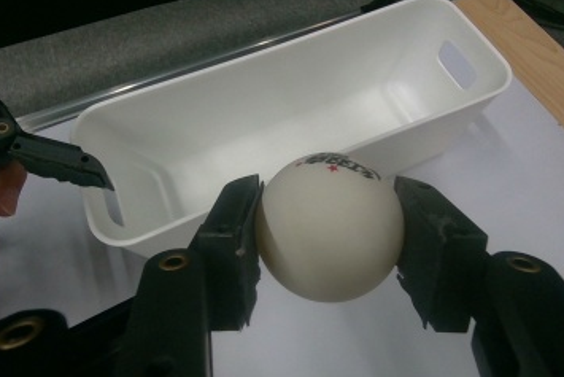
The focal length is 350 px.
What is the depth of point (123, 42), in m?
1.257
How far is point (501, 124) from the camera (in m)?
0.319
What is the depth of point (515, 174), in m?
0.298
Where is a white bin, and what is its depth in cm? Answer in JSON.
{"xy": [370, 89], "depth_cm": 33.0}
